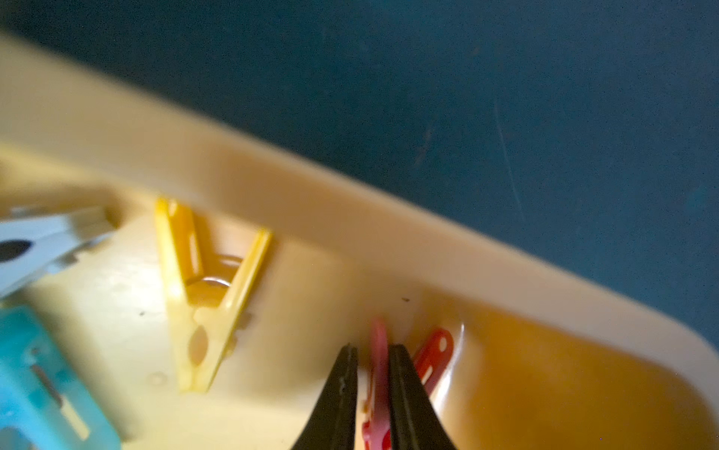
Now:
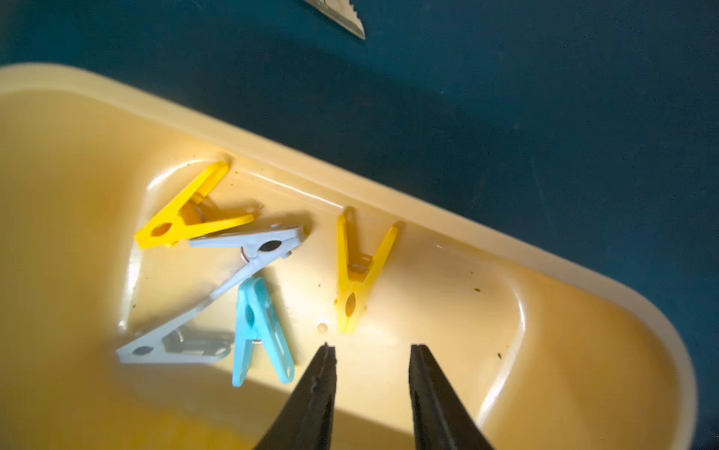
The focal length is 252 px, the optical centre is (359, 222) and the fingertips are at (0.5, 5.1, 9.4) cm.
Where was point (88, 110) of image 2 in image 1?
out of view
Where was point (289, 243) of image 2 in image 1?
[53, 244]
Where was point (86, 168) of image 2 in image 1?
out of view
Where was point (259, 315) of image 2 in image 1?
[7, 384]
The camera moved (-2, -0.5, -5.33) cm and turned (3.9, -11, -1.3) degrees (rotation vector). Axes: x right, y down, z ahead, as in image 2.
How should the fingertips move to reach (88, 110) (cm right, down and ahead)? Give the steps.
Match in image 1: out of view, so can't triangulate
Depth by eye ≈ 8.9 cm
Right of the camera ≈ -9.6 cm
Down from the camera ≈ -3.7 cm
Offset = (right, down, depth) - fingertips = (-9.6, -3.7, 8.9) - (0.5, 5.1, 9.4) = (-10.1, -8.8, -0.5) cm
Would the fingertips close on that exact spot? no
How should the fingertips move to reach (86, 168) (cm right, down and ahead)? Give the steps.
Match in image 1: out of view, so can't triangulate
Depth by eye ≈ 10.4 cm
Right of the camera = (x - centre x) * depth / focal length = (86 - 359) * 10.4 / 252 = -11.3 cm
Down from the camera = (y - centre y) * depth / focal length = (168 - 222) * 10.4 / 252 = -2.2 cm
Offset = (right, down, depth) - fingertips = (-11.3, -2.2, 10.4) - (0.5, 5.1, 9.4) = (-11.8, -7.3, 1.0) cm
Would the fingertips close on that exact spot? no
